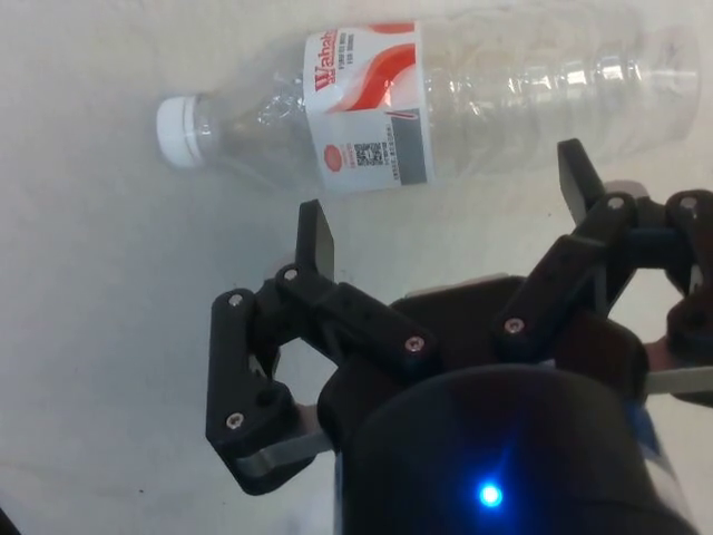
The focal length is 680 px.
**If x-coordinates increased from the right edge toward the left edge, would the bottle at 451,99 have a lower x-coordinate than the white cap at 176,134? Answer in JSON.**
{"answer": "yes"}

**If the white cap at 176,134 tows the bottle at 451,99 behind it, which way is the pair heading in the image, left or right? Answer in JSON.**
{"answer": "left"}

